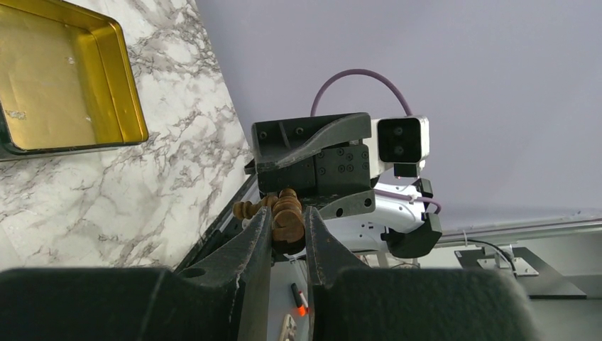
Compute the depth of pixel column 464, row 131 in camera coordinates.
A) 112.6 centimetres B) 50.7 centimetres C) 75.6 centimetres
Answer: C
How far does pixel column 213, row 160 lie from the point of view of this shot?
A) 67.3 centimetres B) 43.0 centimetres
Answer: A
Find the distance between pixel column 537, row 286 and the camera.
A) 34.1 centimetres B) 16.2 centimetres C) 71.8 centimetres
Answer: C
I need to know which is nearer the camera, pixel column 259, row 35 or pixel column 302, row 298.
A) pixel column 302, row 298 B) pixel column 259, row 35
Answer: B
Tell me: pixel column 366, row 146 or pixel column 267, row 29, which is nearer the camera?
A) pixel column 267, row 29 B) pixel column 366, row 146
Answer: B
